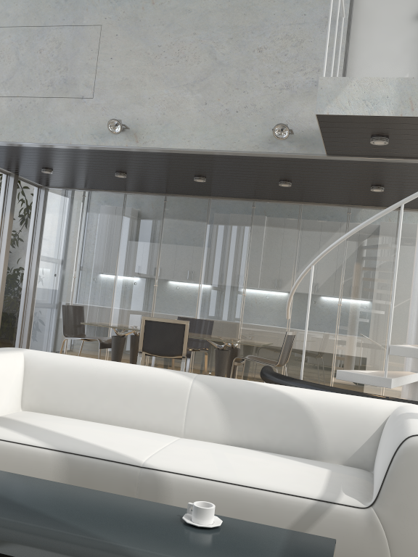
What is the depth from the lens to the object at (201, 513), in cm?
215.9
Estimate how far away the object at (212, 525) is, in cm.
215.2
